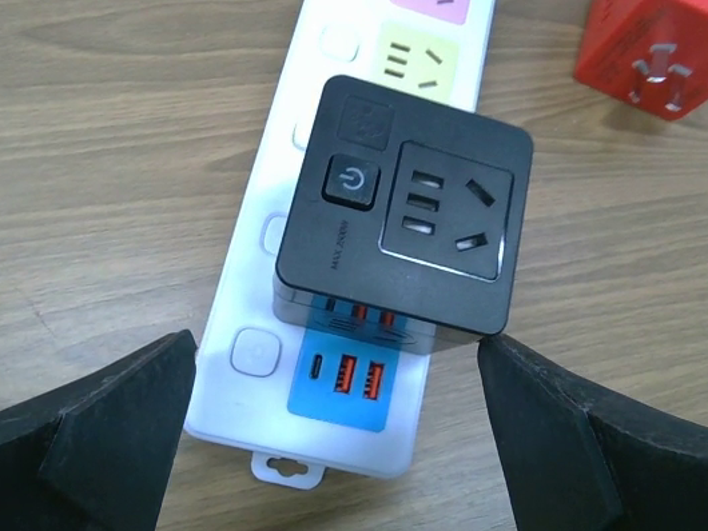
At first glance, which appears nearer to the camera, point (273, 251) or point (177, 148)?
point (273, 251)

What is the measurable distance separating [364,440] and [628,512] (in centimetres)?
10.8

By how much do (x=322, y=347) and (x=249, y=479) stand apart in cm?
6.0

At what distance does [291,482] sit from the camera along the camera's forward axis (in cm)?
18.7

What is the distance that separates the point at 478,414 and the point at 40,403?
16.3cm

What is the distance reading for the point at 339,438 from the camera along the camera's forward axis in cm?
16.9

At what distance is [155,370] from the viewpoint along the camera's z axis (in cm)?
12.3

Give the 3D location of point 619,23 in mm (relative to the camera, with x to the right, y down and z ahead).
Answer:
(114, -104, 227)

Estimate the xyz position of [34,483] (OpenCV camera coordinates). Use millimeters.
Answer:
(-48, 33, 76)

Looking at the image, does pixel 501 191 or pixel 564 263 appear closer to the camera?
pixel 501 191

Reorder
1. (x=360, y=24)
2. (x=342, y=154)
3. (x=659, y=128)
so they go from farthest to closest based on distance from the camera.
(x=659, y=128)
(x=360, y=24)
(x=342, y=154)

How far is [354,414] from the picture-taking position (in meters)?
0.17

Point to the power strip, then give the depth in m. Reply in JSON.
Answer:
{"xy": [247, 360], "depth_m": 0.171}

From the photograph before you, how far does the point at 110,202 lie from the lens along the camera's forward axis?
20.8 centimetres

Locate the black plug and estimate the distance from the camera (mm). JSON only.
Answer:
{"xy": [401, 220], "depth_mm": 130}

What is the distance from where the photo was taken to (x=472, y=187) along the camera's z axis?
0.14 m

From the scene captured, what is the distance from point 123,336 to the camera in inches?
7.68

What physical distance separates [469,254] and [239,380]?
8.6cm

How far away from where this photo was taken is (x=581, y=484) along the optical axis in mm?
85
